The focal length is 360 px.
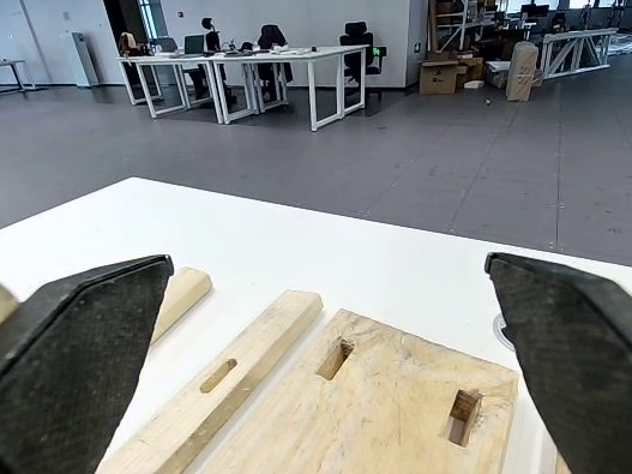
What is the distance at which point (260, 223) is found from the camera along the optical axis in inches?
19.83

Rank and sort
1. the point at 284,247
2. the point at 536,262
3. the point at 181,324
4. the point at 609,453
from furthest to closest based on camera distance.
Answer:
the point at 284,247
the point at 181,324
the point at 536,262
the point at 609,453

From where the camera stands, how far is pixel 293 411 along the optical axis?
0.740ft

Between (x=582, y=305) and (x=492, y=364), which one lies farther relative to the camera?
(x=492, y=364)

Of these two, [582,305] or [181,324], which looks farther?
[181,324]

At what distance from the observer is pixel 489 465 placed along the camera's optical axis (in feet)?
0.61

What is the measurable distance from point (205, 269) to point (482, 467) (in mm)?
326

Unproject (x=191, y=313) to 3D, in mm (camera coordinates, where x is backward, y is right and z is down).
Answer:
(-353, -119, 74)

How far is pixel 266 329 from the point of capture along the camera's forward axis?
0.29m

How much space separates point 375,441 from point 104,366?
17.7 centimetres

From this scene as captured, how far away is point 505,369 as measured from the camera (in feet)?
0.78

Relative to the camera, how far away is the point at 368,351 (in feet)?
0.86

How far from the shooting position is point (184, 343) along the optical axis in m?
0.32

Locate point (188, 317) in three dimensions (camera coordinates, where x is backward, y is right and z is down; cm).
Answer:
(-34.9, -12.0, 7.6)

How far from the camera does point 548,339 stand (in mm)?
70

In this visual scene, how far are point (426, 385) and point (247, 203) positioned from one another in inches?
15.89

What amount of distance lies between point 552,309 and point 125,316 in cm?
8.6

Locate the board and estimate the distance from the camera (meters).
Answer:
(359,435), 0.208 meters
